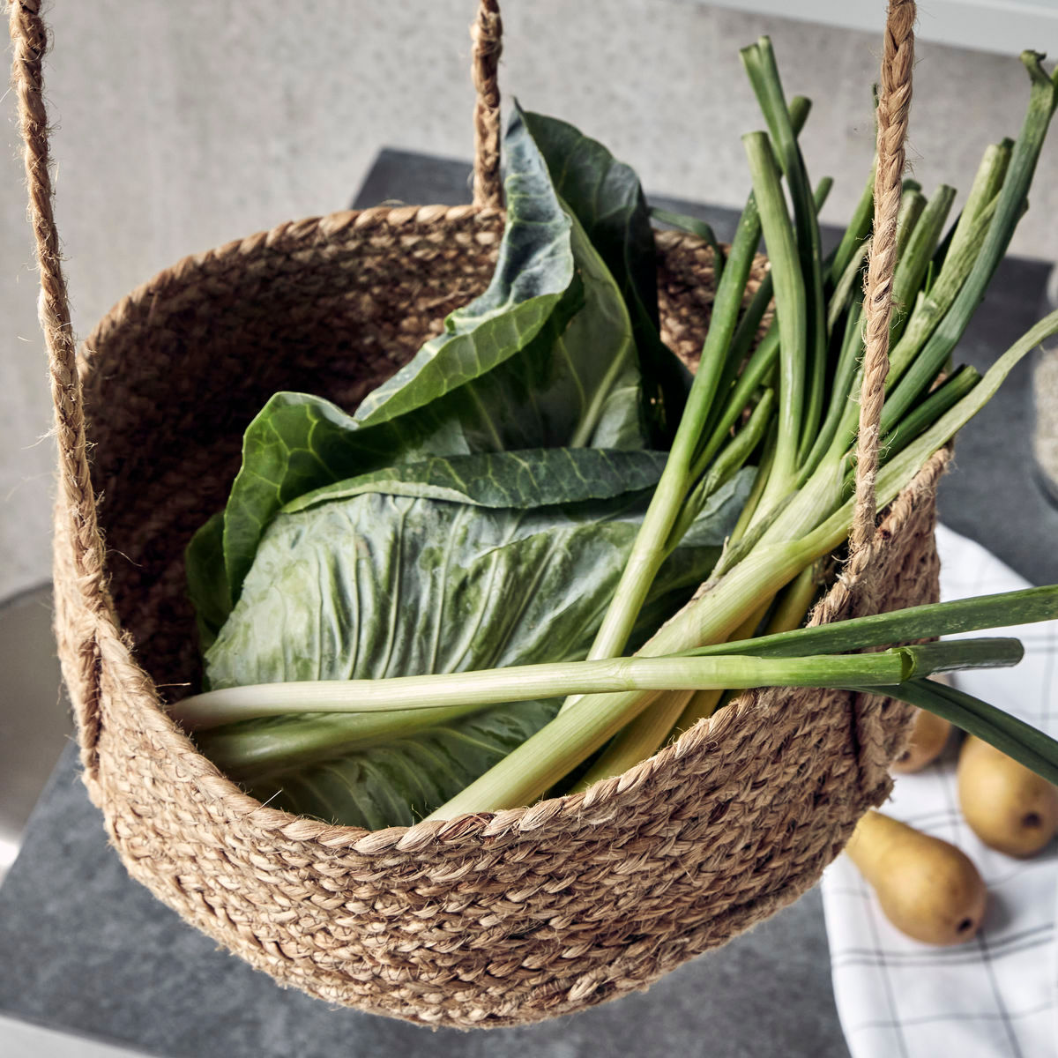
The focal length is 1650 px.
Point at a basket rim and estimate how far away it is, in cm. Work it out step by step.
Location: (475, 820)
Endpoints: (126, 300), (614, 808)
Size in the image = √((614 - 126)² + (808 - 300)²) = 704 px
Real size ≈ 23.0 cm
Depth = focal length · real size / size in the image = 1650 · 23.0 / 704 = 53.9 cm
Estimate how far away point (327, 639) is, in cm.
63.5
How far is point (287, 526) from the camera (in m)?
0.675
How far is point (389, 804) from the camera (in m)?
0.625
